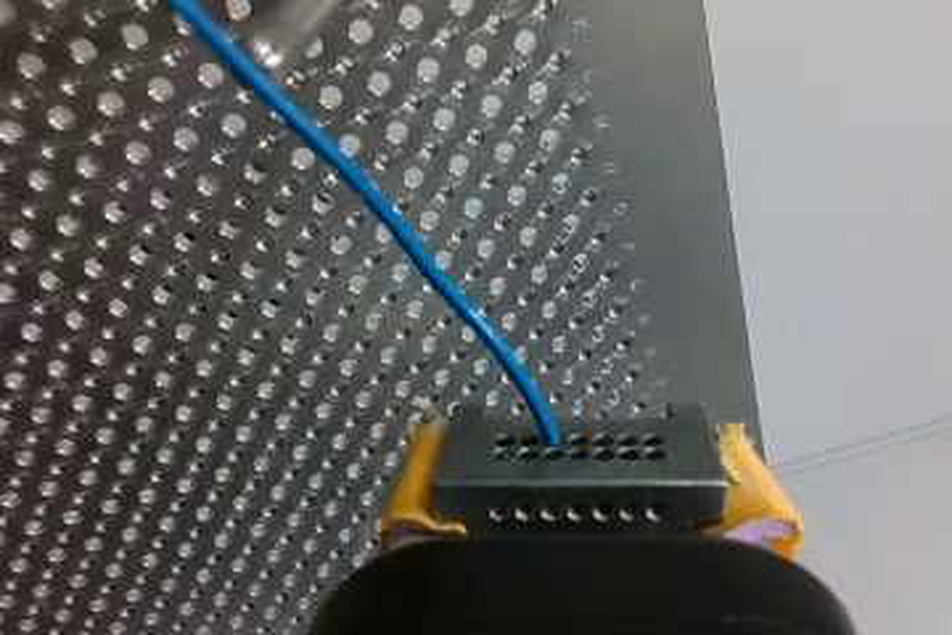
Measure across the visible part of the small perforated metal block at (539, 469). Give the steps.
Real size: about 3.9 cm
Edges: (440, 469), (720, 469)
Size in the image = 720 - 440 = 280 px
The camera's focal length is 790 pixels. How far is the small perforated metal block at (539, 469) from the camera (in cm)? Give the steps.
Distance = focal length * real size / size in the image = 790 * 3.9 / 280 = 11.0 cm
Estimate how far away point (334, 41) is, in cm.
30.7
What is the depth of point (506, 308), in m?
0.376
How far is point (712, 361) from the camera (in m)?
0.407
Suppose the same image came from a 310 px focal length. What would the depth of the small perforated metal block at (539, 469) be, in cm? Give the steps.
Distance = focal length * real size / size in the image = 310 * 3.9 / 280 = 4.3 cm
